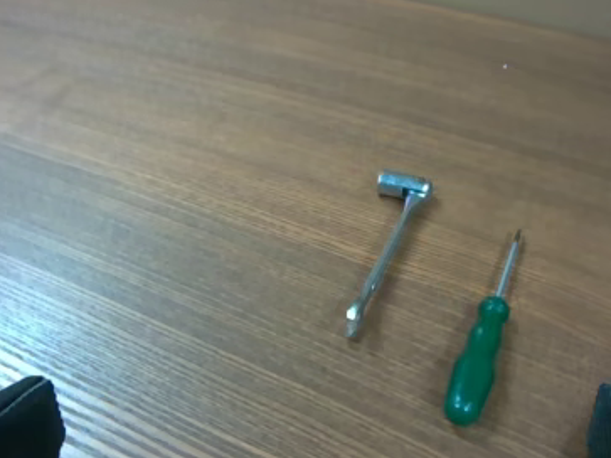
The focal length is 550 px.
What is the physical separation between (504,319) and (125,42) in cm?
41.0

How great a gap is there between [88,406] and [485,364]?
18.0 cm

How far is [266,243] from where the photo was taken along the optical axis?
323 mm

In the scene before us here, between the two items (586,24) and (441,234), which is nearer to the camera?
(441,234)

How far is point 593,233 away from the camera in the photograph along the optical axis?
0.333 m

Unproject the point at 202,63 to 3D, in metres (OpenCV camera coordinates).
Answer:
(-0.089, -0.145, 0.473)

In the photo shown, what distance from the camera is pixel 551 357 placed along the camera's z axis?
0.270 meters

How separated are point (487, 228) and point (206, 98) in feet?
0.783

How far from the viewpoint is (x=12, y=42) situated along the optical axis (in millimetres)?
492

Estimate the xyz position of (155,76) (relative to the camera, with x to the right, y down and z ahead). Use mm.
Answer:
(-125, -127, 455)

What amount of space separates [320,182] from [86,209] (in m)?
0.148

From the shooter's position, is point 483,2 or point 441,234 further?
point 483,2

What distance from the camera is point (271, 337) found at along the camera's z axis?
0.909 ft

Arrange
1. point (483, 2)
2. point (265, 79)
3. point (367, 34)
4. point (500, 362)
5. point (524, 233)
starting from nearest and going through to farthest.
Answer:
point (500, 362)
point (524, 233)
point (265, 79)
point (367, 34)
point (483, 2)

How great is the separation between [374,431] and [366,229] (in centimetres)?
12.6

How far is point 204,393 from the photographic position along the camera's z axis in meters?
0.255

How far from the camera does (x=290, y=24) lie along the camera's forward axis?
0.533 metres

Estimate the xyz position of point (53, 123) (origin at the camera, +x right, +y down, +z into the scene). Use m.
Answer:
(-0.185, -0.078, 0.404)

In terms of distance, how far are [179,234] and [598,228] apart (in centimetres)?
25.9

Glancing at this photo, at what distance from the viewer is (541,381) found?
0.856ft

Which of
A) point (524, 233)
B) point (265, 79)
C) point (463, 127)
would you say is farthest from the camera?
point (265, 79)

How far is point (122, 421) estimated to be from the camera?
0.805ft

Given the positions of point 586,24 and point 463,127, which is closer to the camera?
point 463,127
